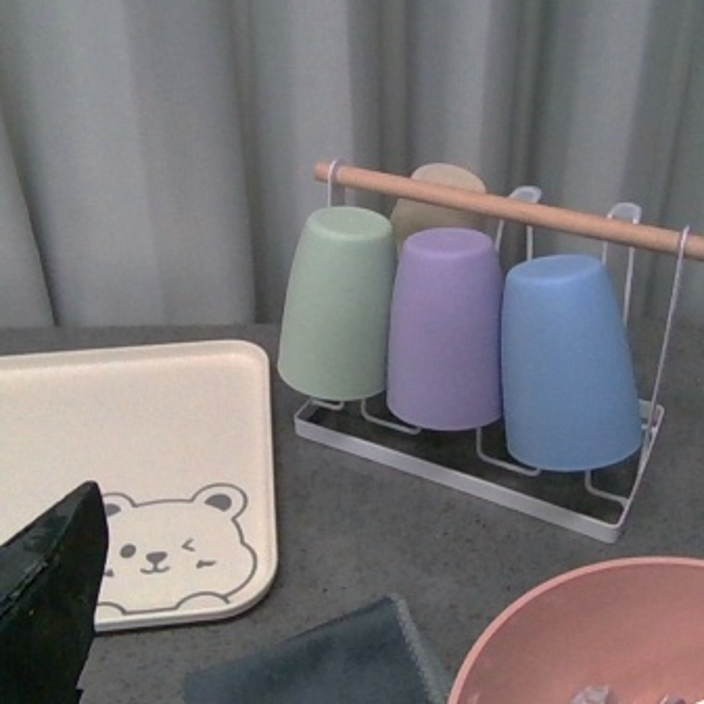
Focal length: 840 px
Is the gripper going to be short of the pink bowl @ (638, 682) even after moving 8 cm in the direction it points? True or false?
True

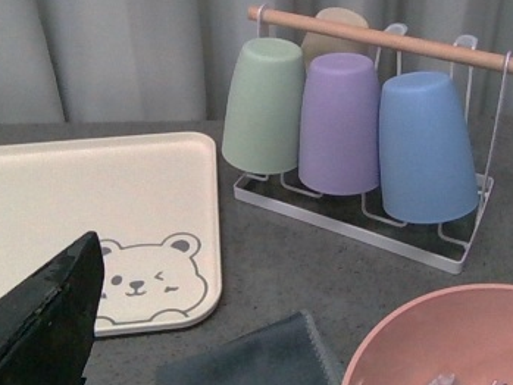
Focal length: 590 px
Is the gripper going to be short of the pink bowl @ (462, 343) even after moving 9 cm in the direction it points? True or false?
True

